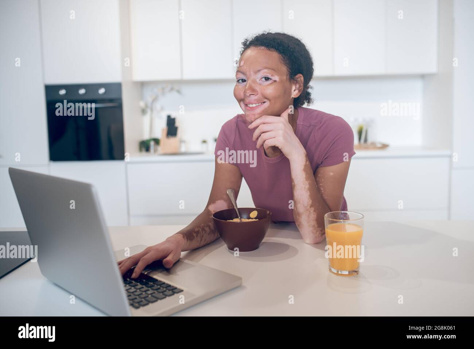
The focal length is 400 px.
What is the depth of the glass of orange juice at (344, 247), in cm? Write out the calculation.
Opposite edges: (344, 211), (344, 275)
Physical size parallel to the image plane ≈ 14.0 cm
Size in pixels = 275 - 211 = 64 px
Distance = focal length * physical size / size in pixels = 400 * 14.0 / 64 = 87.5 cm
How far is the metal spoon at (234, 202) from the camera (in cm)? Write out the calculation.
Opposite edges: (227, 189), (241, 221)
Physical size parallel to the image plane ≈ 9.7 cm
Size in pixels = sqrt((241 - 227)^2 + (221 - 189)^2) = 35 px
Distance = focal length * physical size / size in pixels = 400 * 9.7 / 35 = 110.9 cm
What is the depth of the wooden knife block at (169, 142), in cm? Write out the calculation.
Opposite edges: (165, 127), (165, 154)
Physical size parallel to the image plane ≈ 20.4 cm
Size in pixels = 154 - 127 = 27 px
Distance = focal length * physical size / size in pixels = 400 * 20.4 / 27 = 302.2 cm
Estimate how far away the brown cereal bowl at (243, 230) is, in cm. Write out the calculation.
Opposite edges: (212, 219), (270, 219)
Physical size parallel to the image plane ≈ 14.4 cm
Size in pixels = 270 - 212 = 58 px
Distance = focal length * physical size / size in pixels = 400 * 14.4 / 58 = 99.3 cm
